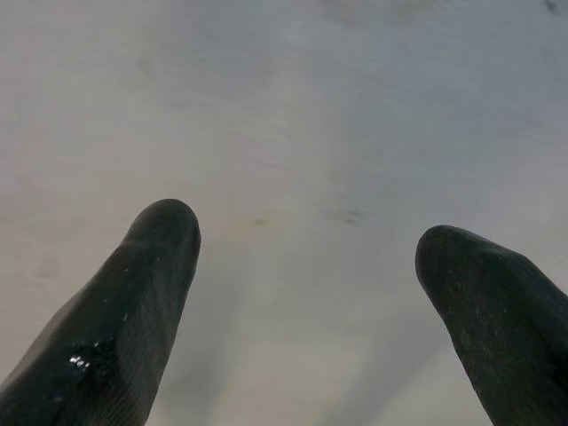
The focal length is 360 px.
depth diff the spot at pixel (400, 31) - the spot at pixel (472, 274):
6.3 inches
the spot at pixel (434, 21) to the spot at pixel (110, 269) depth separation:
6.6 inches
the spot at pixel (471, 283) distance from viewpoint:
3.1 inches
